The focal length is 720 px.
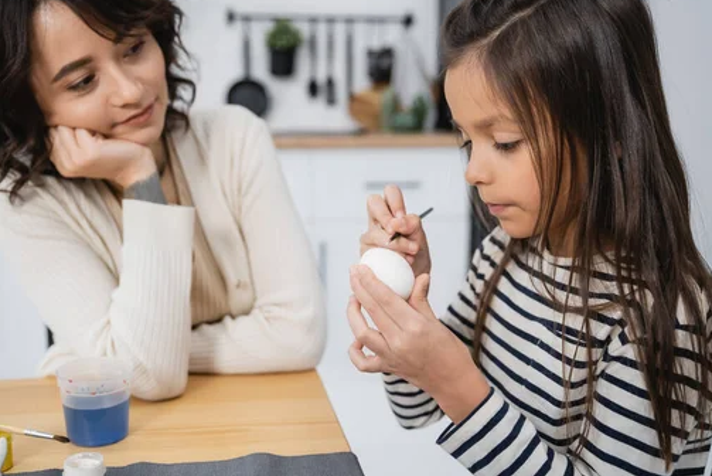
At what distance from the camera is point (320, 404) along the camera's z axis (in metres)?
0.98

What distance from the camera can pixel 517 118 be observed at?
82 centimetres

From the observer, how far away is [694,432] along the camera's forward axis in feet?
2.77

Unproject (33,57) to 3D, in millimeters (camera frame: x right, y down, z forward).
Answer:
(-508, -284, 1108)

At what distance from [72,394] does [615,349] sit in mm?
638

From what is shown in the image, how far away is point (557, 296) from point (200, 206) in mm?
674

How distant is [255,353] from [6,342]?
1910 mm

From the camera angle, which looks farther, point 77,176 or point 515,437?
point 77,176

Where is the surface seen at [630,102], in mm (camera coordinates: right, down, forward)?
(310, -153, 818)

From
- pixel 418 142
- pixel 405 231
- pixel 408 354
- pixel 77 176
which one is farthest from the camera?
pixel 418 142

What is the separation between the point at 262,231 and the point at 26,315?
1733 millimetres

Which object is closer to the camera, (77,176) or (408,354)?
(408,354)

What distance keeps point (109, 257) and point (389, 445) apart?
3.44ft

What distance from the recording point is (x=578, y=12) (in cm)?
82

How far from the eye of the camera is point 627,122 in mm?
823

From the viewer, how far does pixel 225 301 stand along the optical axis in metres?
1.31

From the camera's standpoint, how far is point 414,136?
2.78 metres

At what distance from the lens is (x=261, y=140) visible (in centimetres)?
136

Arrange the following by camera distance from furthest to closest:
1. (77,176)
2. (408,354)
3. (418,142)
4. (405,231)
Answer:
(418,142) > (77,176) > (405,231) > (408,354)

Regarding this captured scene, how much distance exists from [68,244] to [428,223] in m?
1.87

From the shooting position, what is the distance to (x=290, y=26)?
10.3 ft

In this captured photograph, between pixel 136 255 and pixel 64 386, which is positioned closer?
pixel 64 386

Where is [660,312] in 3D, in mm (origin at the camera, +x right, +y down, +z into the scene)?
(331, 81, 792)
